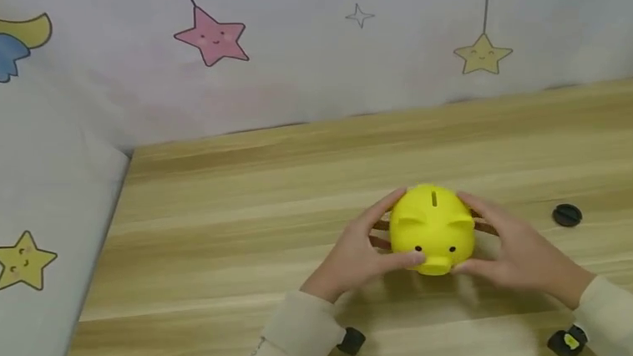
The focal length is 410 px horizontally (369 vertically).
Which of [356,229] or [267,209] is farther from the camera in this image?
[267,209]

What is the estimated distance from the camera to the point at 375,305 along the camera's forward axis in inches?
20.48

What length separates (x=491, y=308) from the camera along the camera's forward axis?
1.608 feet

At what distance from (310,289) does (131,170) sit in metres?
0.480

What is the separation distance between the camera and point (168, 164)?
0.771m

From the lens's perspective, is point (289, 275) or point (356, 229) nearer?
point (356, 229)

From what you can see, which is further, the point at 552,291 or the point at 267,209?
the point at 267,209

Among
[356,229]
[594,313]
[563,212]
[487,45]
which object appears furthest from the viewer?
[487,45]

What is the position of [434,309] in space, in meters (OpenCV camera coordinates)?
(0.152, 0.188, 0.506)

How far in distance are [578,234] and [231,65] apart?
22.67 inches

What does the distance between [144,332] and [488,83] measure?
67.0cm

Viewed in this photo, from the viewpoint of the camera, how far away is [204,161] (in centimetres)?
75.1

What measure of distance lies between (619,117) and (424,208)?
1.318 ft

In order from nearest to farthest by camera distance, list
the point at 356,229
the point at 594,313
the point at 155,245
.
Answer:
the point at 594,313, the point at 356,229, the point at 155,245

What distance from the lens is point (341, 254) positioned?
0.457 meters

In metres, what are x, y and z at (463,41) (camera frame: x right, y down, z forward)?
(0.223, -0.230, 0.603)

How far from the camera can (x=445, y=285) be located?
1.703 ft

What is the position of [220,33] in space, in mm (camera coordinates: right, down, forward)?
(-136, -231, 622)

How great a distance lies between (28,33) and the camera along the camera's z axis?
62.7 centimetres

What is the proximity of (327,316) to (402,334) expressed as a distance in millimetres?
121

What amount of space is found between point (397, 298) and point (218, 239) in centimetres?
29.8

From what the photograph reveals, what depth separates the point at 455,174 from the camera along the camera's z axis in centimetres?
60.3

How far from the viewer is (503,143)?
607 mm
